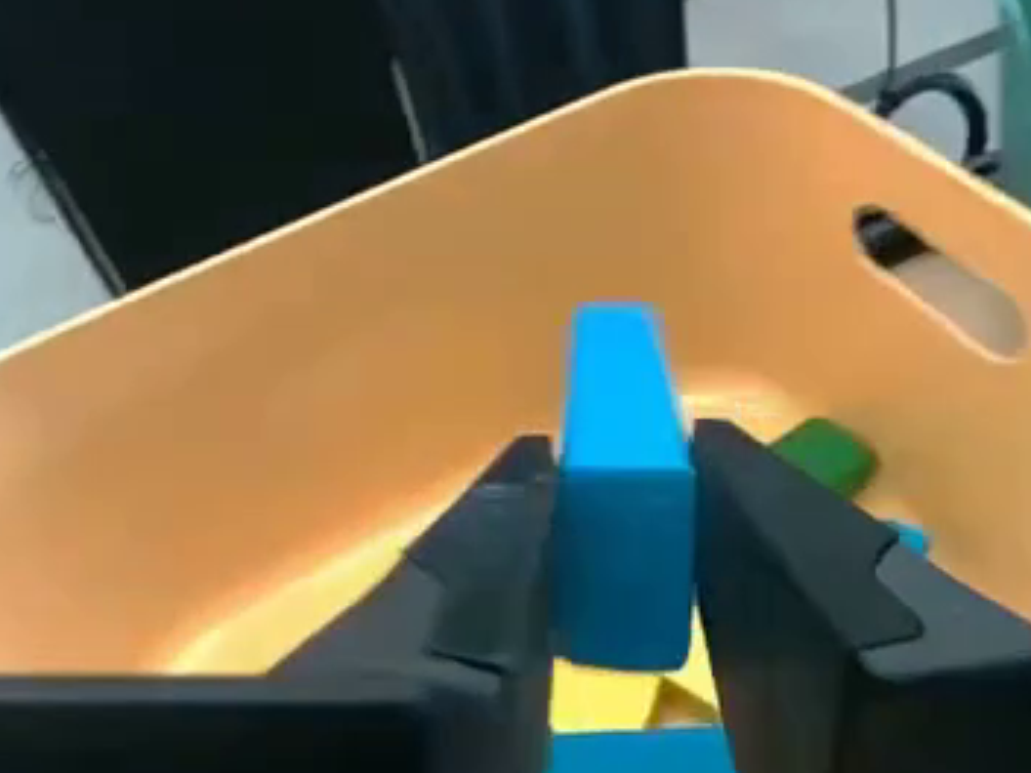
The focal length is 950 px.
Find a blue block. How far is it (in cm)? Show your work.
Position in the image: (625, 484)
Endpoints: (557, 487), (692, 487)
Apparent size = 692 - 557 = 135 px
Physical size ≈ 1.3 cm
Distance = focal length · physical size / apparent size = 950 · 1.3 / 135 = 9.1 cm
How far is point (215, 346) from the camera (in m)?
0.268
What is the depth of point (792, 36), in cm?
206.0
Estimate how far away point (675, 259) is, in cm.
30.9
